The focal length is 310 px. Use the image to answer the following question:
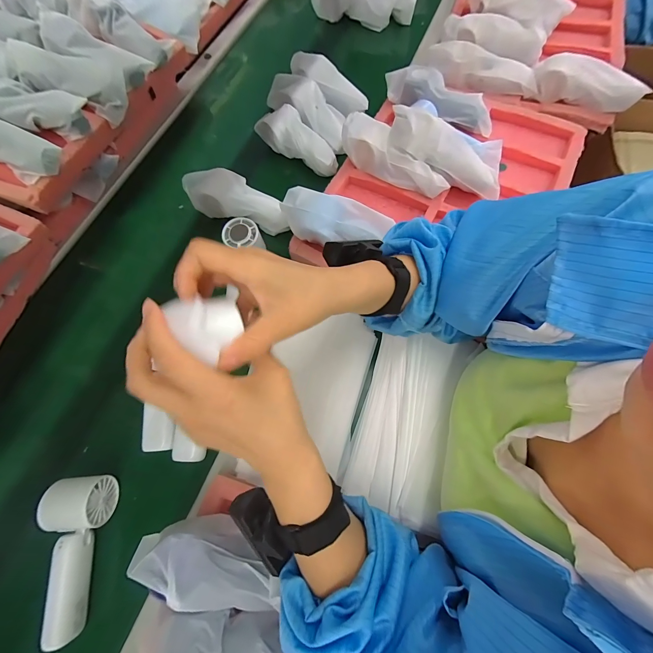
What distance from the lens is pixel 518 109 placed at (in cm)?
53.5

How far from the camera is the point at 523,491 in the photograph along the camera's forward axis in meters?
0.221

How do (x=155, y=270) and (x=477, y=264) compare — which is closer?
(x=477, y=264)

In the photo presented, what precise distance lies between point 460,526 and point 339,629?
0.119 meters

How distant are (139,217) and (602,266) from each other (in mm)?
668

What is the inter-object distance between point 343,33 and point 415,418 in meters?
0.869

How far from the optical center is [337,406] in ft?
1.316

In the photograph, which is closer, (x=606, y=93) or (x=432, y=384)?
(x=432, y=384)

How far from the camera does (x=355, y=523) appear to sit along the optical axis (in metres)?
0.296

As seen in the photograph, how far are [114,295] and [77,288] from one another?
0.058 m

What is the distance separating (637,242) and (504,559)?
0.211 metres

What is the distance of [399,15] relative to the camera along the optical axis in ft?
2.210

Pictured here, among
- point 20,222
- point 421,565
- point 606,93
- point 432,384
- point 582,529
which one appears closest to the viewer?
point 582,529

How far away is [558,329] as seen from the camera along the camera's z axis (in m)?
0.189

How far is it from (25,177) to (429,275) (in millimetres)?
578

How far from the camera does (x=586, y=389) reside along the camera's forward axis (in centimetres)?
18.4

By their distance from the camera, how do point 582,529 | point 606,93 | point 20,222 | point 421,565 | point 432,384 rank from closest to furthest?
point 582,529 → point 421,565 → point 432,384 → point 20,222 → point 606,93

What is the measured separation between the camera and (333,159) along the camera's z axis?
1.672ft

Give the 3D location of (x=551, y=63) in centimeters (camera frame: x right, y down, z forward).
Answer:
(38.3, -44.8, 52.4)

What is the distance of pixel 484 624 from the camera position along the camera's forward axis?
0.569 feet

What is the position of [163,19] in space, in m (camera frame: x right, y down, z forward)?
(-0.326, -0.615, 0.617)

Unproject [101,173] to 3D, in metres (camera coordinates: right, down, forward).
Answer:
(-0.367, -0.249, 0.503)

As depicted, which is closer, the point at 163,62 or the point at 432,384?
the point at 432,384
